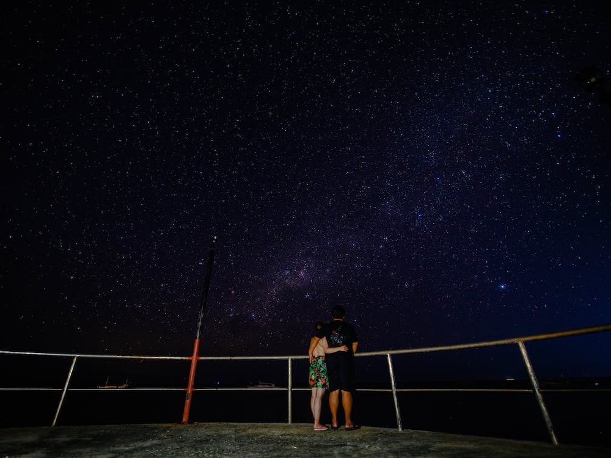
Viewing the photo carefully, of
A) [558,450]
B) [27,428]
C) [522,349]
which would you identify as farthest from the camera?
[27,428]

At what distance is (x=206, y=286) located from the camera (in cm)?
553

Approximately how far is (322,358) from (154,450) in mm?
2348

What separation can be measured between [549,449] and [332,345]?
7.59 ft

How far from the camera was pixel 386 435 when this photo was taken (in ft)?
11.6

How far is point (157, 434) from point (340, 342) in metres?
2.54

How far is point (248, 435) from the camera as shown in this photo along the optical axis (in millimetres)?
3669

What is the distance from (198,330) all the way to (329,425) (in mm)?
2571

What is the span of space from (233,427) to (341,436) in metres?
1.69

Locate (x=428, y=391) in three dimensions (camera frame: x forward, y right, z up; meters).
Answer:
(3.70, 1.48, -2.02)

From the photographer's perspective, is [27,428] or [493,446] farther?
[27,428]

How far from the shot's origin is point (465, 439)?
3246 mm

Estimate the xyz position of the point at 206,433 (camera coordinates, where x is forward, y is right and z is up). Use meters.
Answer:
(3.82, -1.28, -2.65)

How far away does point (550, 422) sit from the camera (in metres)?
2.76

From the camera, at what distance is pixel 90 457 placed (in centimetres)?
268

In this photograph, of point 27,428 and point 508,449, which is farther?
point 27,428

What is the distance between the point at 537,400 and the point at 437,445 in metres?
1.06

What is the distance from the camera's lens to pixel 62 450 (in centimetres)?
288

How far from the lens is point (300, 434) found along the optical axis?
12.2ft

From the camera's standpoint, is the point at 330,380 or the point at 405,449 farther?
the point at 330,380

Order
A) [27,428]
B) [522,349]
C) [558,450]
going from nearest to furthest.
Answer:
[558,450], [522,349], [27,428]

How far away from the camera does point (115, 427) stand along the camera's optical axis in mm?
4163

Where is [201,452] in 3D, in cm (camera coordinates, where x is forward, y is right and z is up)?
(289, -101, -219)
